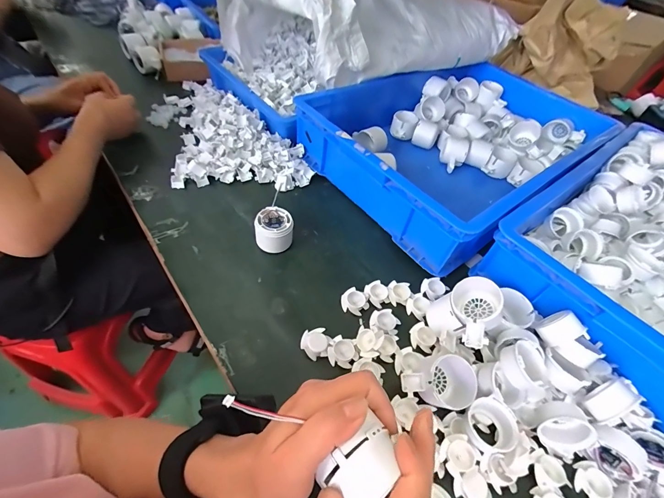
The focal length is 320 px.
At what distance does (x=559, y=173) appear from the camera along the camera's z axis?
54.0 cm

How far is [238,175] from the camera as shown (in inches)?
23.96

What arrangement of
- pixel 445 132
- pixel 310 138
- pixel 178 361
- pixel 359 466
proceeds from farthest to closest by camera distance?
1. pixel 178 361
2. pixel 445 132
3. pixel 310 138
4. pixel 359 466

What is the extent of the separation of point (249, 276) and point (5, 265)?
40.5 cm

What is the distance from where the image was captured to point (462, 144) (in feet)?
2.30

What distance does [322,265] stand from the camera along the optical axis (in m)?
0.51

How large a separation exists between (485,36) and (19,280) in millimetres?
1080

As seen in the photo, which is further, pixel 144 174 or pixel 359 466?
pixel 144 174

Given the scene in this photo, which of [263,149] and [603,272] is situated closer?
[603,272]

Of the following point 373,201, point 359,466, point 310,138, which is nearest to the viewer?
point 359,466

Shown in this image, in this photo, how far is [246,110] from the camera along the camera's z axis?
665 mm

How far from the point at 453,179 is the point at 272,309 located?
0.51m

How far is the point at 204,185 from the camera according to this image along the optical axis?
0.60 m

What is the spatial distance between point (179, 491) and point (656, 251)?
707 mm

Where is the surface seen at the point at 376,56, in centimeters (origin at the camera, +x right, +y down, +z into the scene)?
(9.2, -40.2, 67.0)

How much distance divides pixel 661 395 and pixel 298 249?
50.1 cm

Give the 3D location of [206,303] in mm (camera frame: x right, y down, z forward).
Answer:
(-179, 78, 458)

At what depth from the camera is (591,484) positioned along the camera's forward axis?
0.35 meters

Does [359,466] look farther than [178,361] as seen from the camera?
No

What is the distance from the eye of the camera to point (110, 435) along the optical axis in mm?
281

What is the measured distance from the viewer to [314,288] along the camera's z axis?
479 millimetres

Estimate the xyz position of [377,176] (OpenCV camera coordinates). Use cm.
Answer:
(7.2, -11.5, 50.8)

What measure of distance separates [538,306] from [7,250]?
2.441 ft
